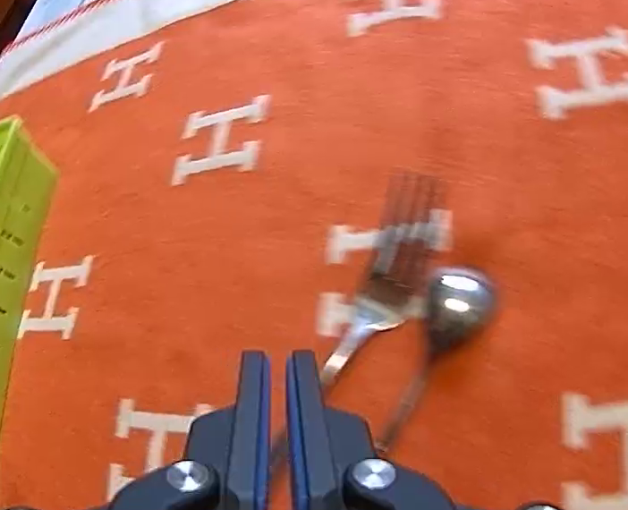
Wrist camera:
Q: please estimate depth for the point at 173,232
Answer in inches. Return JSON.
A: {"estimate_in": 9.8}
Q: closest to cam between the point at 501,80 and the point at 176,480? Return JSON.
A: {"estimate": "point at 176,480"}
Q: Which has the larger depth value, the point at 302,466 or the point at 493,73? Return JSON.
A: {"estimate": "point at 493,73"}
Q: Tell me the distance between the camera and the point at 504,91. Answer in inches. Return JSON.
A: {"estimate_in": 8.2}
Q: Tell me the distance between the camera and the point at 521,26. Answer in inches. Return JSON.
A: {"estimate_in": 8.7}
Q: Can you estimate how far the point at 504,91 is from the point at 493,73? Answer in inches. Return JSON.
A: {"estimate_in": 0.5}
